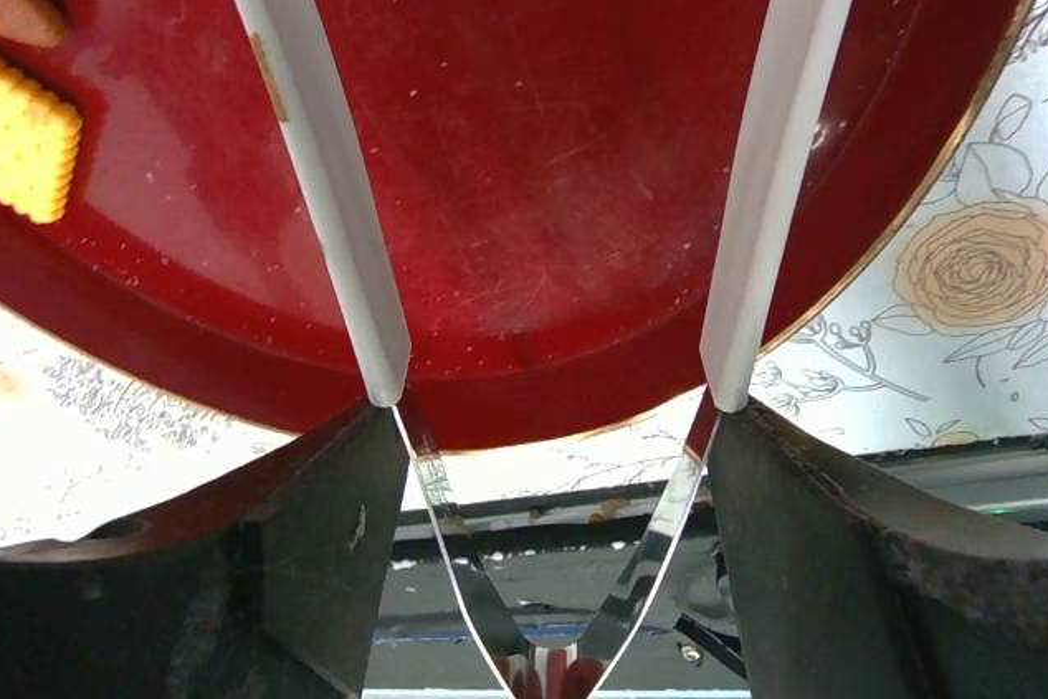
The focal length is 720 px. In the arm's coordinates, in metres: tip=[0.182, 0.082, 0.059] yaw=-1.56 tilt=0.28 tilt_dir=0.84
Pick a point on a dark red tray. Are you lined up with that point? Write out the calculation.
Dark red tray: pixel (546, 28)
Spot straight below the gripper: (600, 251)
Gap right in the image ≈ -0.013 m
Gap up in the image ≈ 0.058 m
Image right, in the arm's axes = (cos(yaw), sin(yaw)) = (cos(-1.56), sin(-1.56)) = (0.011, -1.000)
Image up, in the arm's axes = (-sin(yaw), cos(yaw)) = (1.000, 0.011)
Move = gap right × image right + gap up × image up = -0.013 × (0.011, -1.000) + 0.058 × (1.000, 0.011) = (0.058, 0.014) m
Target = tip + move = (0.182, 0.082) + (0.058, 0.014) = (0.240, 0.096) m
Distance to move = √(0.058² + 0.014²) = 0.060 m
Lined up (within 0.02 m)? 0.060 ≥ 0.02, so no
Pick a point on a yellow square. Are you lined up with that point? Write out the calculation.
Yellow square: pixel (10, 124)
Spot straight below the gripper: (600, 251)
Gap right in the image ≈ -0.160 m
Gap up in the image ≈ 0.028 m
Image right, in the arm's axes = (cos(yaw), sin(yaw)) = (cos(-1.56), sin(-1.56)) = (0.011, -1.000)
Image up, in the arm's axes = (-sin(yaw), cos(yaw)) = (1.000, 0.011)
Move = gap right × image right + gap up × image up = -0.160 × (0.011, -1.000) + 0.028 × (1.000, 0.011) = (0.026, 0.160) m
Target = tip + move = (0.182, 0.082) + (0.026, 0.160) = (0.208, 0.242) m
Distance to move = √(0.026² + 0.160²) = 0.162 m
Lined up (within 0.02 m)? 0.162 ≥ 0.02, so no
